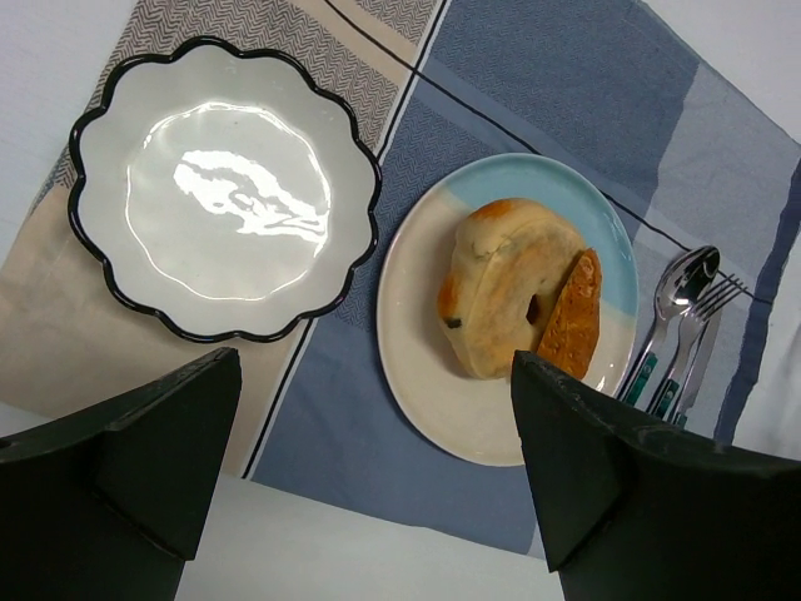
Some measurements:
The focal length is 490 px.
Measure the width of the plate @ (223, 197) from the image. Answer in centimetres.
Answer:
13.7
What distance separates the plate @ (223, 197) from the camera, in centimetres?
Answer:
25.8
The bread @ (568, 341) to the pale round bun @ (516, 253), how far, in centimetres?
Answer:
7.2
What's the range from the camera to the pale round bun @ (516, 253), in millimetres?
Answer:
264
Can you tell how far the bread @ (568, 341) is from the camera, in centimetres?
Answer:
29.7
